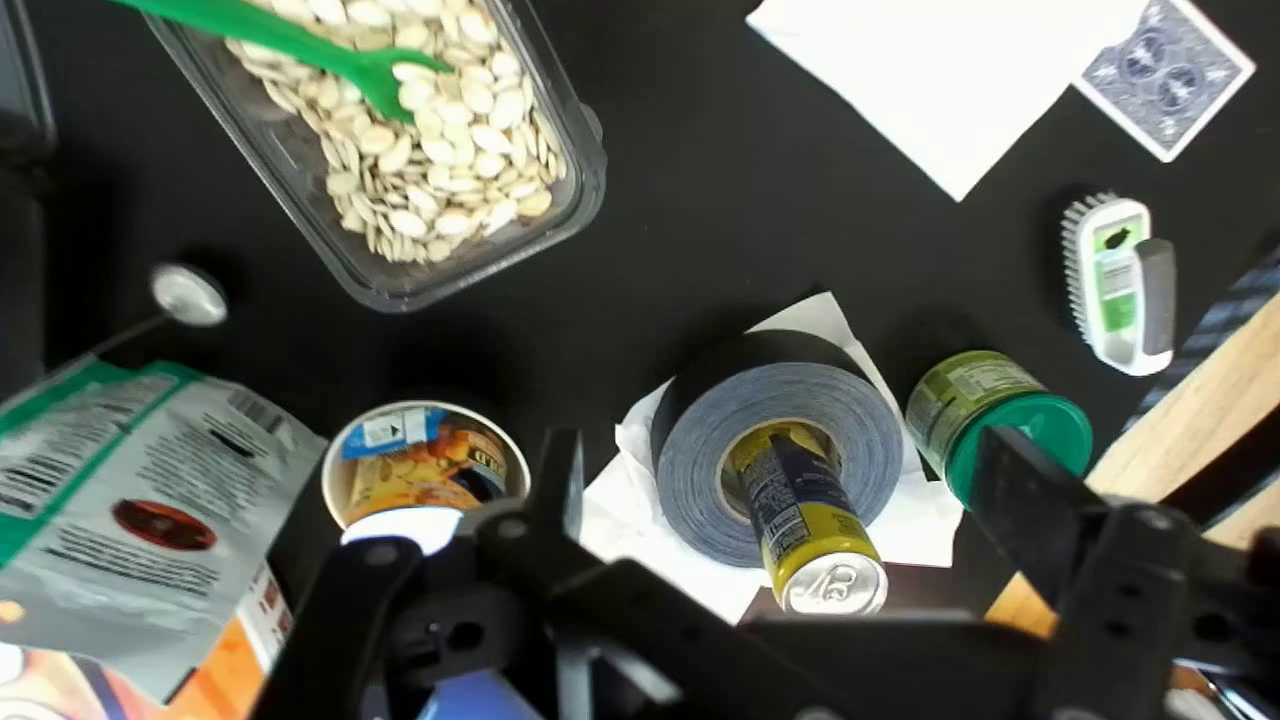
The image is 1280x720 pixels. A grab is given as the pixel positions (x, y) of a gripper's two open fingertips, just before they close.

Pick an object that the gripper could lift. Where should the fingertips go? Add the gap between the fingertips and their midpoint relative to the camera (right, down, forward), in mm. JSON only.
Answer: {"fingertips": [[1047, 253], [1157, 205]], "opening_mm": 65, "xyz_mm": [269, -80, 431]}

